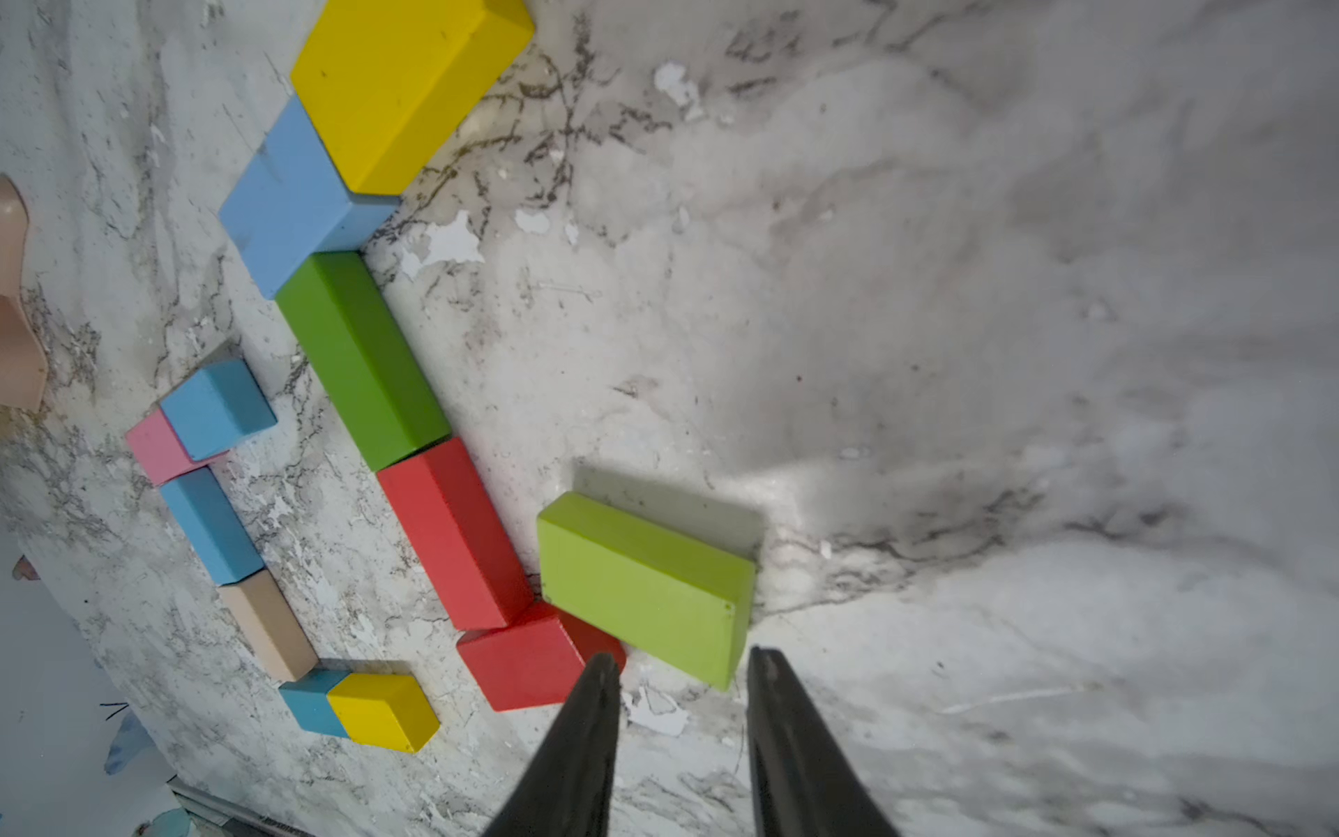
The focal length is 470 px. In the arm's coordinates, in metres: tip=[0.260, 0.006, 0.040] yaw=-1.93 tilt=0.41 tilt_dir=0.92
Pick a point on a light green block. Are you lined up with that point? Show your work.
Light green block: at (657, 588)
Going straight down, the gripper lands at: (706, 618)
Gap right in the image ≈ -0.013 m
Gap up in the image ≈ 0.004 m
Image right, in the arm's axes = (cos(yaw), sin(yaw)) = (cos(-1.93), sin(-1.93)) = (-0.352, -0.936)
Image up, in the arm's axes = (-sin(yaw), cos(yaw)) = (0.936, -0.352)
Move = gap right × image right + gap up × image up = -0.013 × (-0.352, -0.936) + 0.004 × (0.936, -0.352) = (0.008, 0.011) m
New position = tip + move = (0.260, 0.006) + (0.008, 0.011) = (0.268, 0.017) m
Length of the move = √(0.008² + 0.011²) = 0.014 m
Lined up (within 0.02 m)? 0.014 < 0.02, so yes
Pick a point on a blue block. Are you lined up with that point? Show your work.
Blue block: at (290, 213)
Going straight down, the gripper lands at: (706, 618)
Gap right in the image ≈ -0.129 m
Gap up in the image ≈ 0.085 m
Image right, in the arm's axes = (cos(yaw), sin(yaw)) = (cos(-1.93), sin(-1.93)) = (-0.352, -0.936)
Image up, in the arm's axes = (-sin(yaw), cos(yaw)) = (0.936, -0.352)
Move = gap right × image right + gap up × image up = -0.129 × (-0.352, -0.936) + 0.085 × (0.936, -0.352) = (0.125, 0.091) m
New position = tip + move = (0.260, 0.006) + (0.125, 0.091) = (0.385, 0.097) m
Length of the move = √(0.125² + 0.091²) = 0.155 m
Lined up (within 0.02 m)? 0.155 ≥ 0.02, so no
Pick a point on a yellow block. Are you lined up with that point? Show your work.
Yellow block: at (379, 704)
Going straight down, the gripper lands at: (706, 618)
Gap right in the image ≈ -0.163 m
Gap up in the image ≈ -0.115 m
Image right, in the arm's axes = (cos(yaw), sin(yaw)) = (cos(-1.93), sin(-1.93)) = (-0.352, -0.936)
Image up, in the arm's axes = (-sin(yaw), cos(yaw)) = (0.936, -0.352)
Move = gap right × image right + gap up × image up = -0.163 × (-0.352, -0.936) + (-0.115) × (0.936, -0.352) = (-0.050, 0.193) m
New position = tip + move = (0.260, 0.006) + (-0.050, 0.193) = (0.210, 0.199) m
Length of the move = √((-0.050)² + 0.193²) = 0.199 m
Lined up (within 0.02 m)? 0.199 ≥ 0.02, so no
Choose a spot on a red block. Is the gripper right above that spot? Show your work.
Red block: at (434, 486)
Going straight down, the gripper lands at: (706, 618)
Gap right in the image ≈ -0.092 m
Gap up in the image ≈ 0.010 m
Image right, in the arm's axes = (cos(yaw), sin(yaw)) = (cos(-1.93), sin(-1.93)) = (-0.352, -0.936)
Image up, in the arm's axes = (-sin(yaw), cos(yaw)) = (0.936, -0.352)
Move = gap right × image right + gap up × image up = -0.092 × (-0.352, -0.936) + 0.010 × (0.936, -0.352) = (0.042, 0.083) m
New position = tip + move = (0.260, 0.006) + (0.042, 0.083) = (0.302, 0.089) m
Length of the move = √(0.042² + 0.083²) = 0.093 m
Lined up (within 0.02 m)? 0.093 ≥ 0.02, so no
